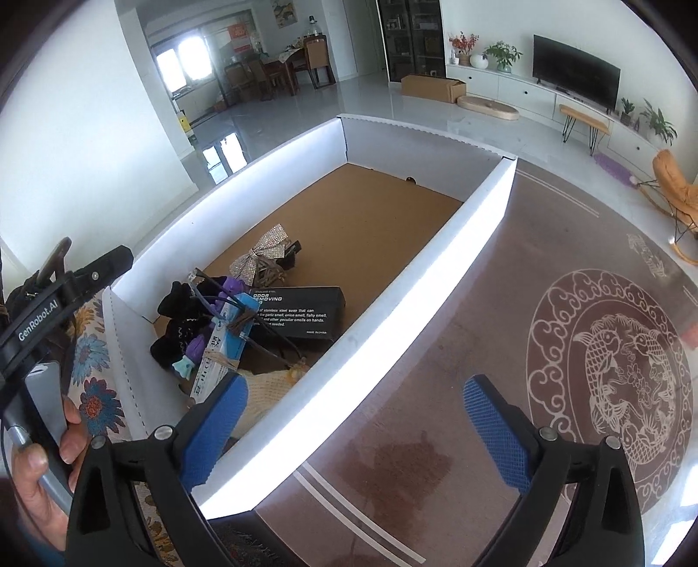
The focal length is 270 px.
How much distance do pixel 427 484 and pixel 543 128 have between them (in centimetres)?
279.8

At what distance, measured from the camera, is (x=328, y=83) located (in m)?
3.23

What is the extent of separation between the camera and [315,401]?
15.0 cm

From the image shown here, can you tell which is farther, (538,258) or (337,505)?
(538,258)

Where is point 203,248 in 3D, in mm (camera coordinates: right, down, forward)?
(-224, -77, 353)

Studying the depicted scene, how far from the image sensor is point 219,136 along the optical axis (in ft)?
8.35

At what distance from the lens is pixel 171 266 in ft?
1.06

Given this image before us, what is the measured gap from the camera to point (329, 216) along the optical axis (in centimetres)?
39.0

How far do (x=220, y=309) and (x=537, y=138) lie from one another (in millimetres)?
2437

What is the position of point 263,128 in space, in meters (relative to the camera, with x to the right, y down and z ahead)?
(-0.950, -1.821, 2.315)

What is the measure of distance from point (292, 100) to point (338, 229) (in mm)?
3755

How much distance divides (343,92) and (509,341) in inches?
143.97

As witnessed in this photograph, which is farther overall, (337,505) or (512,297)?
(512,297)

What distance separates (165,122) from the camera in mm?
1946

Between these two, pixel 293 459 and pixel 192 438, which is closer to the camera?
pixel 192 438

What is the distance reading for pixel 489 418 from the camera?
8.2cm

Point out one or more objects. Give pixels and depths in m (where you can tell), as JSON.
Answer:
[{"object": "black box", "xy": [301, 312], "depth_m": 0.259}, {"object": "white fish emblem", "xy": [611, 371]}]

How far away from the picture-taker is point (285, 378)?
229 millimetres
